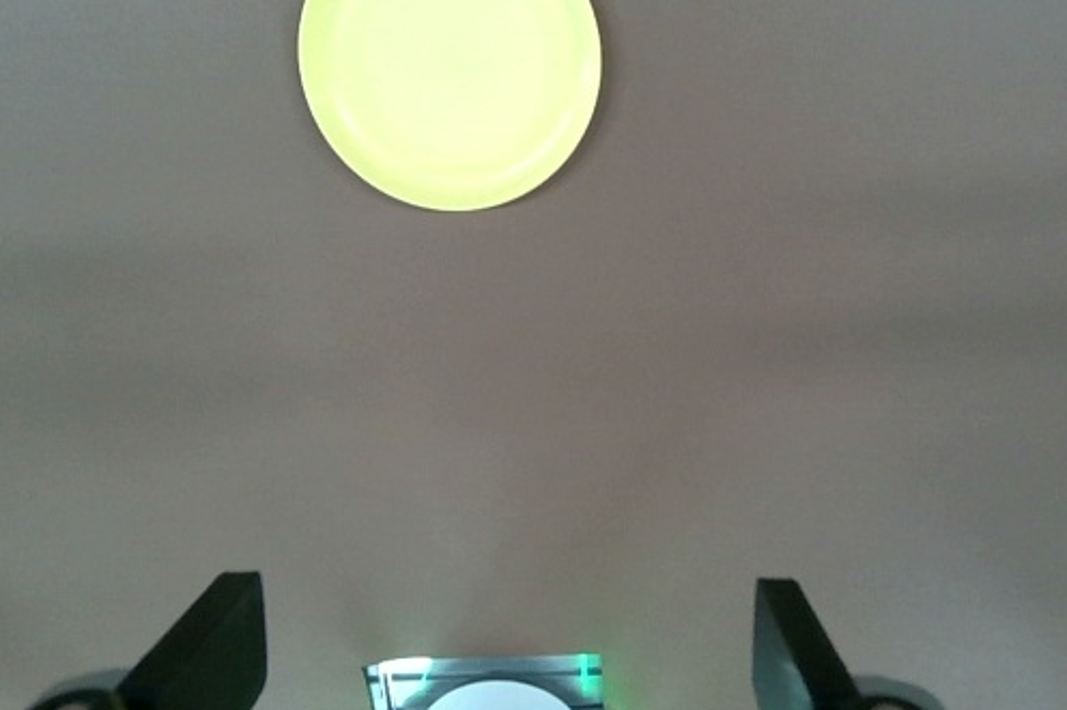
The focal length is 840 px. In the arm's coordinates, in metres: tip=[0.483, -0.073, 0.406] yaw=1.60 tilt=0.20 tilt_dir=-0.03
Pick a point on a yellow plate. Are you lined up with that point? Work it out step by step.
Yellow plate: pixel (450, 44)
Spot straight below the gripper: (557, 192)
Gap right in the picture ≈ -0.065 m
Gap up in the picture ≈ 0.096 m
Picture right, in the arm's axes = (cos(yaw), sin(yaw)) = (cos(1.60), sin(1.60)) = (-0.029, 1.000)
Picture up, in the arm's axes = (-sin(yaw), cos(yaw)) = (-1.000, -0.029)
Move = gap right * picture right + gap up * picture up = -0.065 * (-0.029, 1.000) + 0.096 * (-1.000, -0.029) = (-0.094, -0.068) m
Target = tip + move = (0.483, -0.073) + (-0.094, -0.068) = (0.389, -0.141) m
Length of the move = sqrt((-0.094)^2 + (-0.068)^2) = 0.116 m
Lined up (within 0.02 m)? 0.116 >= 0.02, so no
